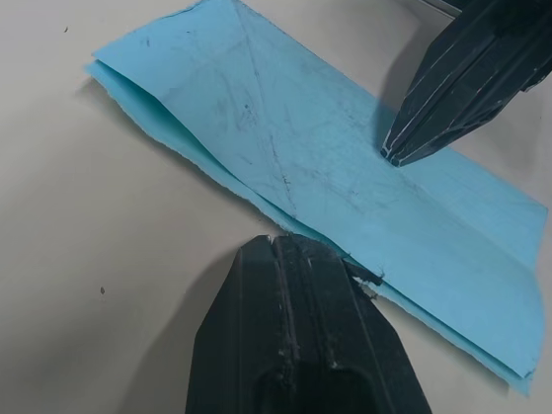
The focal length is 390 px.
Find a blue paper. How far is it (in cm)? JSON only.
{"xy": [212, 80], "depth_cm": 11.2}
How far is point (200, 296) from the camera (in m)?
0.092
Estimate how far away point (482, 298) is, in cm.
10.7
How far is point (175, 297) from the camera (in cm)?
9.0
